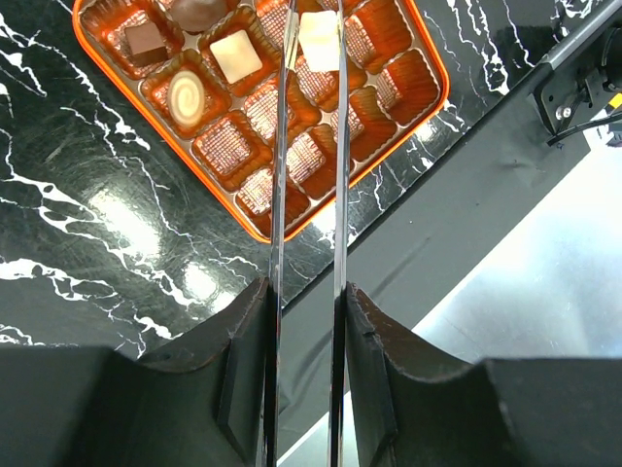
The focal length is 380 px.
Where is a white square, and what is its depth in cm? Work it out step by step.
Position in the image: (236, 55)
Endpoints: (219, 65), (253, 47)
Size in the image = sqrt((253 - 219)^2 + (65 - 47)^2) = 38 px
Actual size: about 2.6 cm
Distance = focal length * actual size / size in the image = 380 * 2.6 / 38 = 26.0 cm
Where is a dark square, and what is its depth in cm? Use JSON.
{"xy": [146, 41], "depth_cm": 22.4}
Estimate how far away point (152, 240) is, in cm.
29.4
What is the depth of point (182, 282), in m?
0.312
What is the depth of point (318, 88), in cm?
28.9
